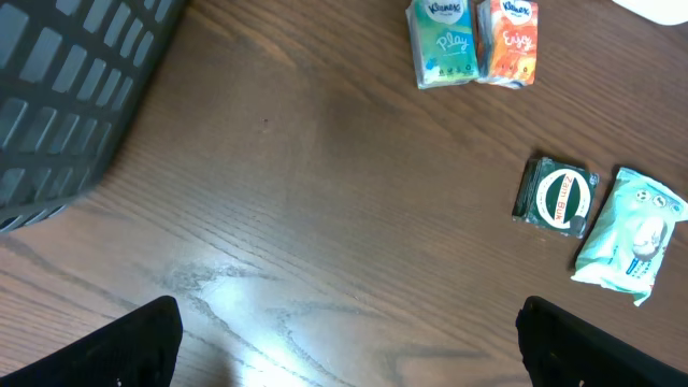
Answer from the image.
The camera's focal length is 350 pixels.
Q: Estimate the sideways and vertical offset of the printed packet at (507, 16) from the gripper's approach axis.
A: You'd move 141 mm right and 79 mm up.
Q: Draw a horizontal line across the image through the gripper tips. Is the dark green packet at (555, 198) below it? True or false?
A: False.
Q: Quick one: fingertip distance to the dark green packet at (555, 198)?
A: 302 mm, roughly.
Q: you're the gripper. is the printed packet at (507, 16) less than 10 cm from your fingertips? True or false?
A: false
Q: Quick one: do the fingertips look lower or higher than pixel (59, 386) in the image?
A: The fingertips are higher in the image.
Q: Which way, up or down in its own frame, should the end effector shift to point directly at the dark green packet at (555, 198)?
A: Move down.
